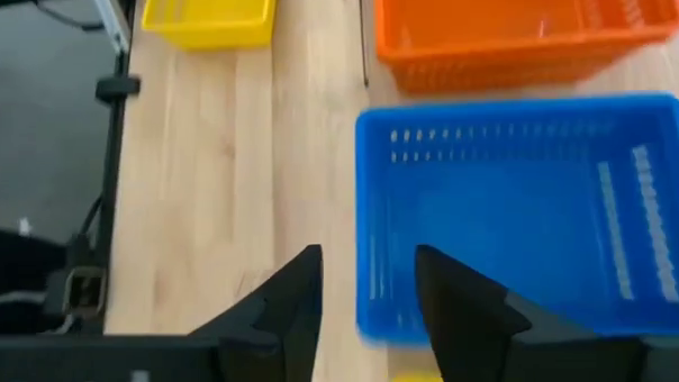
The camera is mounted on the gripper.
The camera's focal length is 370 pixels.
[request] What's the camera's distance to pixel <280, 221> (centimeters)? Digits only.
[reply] 39.8
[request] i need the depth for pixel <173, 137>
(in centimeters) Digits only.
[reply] 44.2
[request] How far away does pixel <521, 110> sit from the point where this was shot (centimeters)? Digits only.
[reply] 17.9
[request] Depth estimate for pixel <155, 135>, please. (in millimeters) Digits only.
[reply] 447
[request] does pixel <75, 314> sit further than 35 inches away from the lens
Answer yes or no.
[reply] no
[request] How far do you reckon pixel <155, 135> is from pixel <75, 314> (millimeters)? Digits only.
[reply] 214
